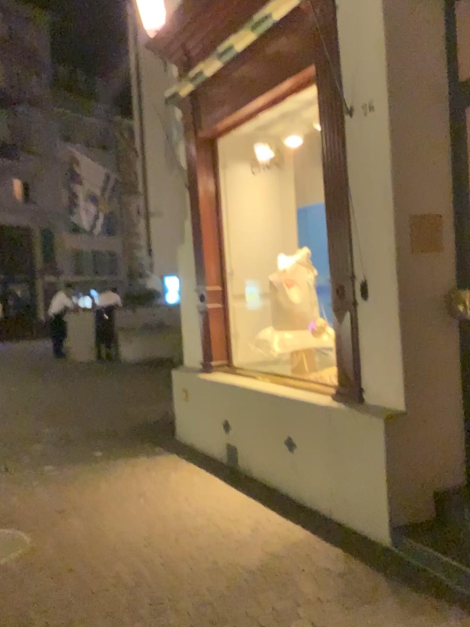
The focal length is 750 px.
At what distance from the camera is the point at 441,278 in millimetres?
4104

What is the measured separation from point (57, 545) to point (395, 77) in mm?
3297

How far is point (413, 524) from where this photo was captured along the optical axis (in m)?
3.99

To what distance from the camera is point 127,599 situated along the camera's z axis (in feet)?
12.0

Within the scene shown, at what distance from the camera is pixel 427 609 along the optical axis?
10.7 feet

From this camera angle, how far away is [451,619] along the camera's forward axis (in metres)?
3.15

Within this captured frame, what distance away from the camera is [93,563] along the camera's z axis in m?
4.18

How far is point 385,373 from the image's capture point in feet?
13.3

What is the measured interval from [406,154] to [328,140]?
0.60 meters

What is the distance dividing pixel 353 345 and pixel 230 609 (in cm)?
171

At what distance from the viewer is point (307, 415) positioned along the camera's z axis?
482cm

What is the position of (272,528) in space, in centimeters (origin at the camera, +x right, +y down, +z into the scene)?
(23, 129, 451)

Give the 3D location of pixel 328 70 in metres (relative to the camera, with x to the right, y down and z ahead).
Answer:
(0.55, -1.42, 4.41)

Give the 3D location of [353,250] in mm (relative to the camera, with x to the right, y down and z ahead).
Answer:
(691, -370, 4403)

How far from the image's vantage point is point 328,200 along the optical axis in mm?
4509
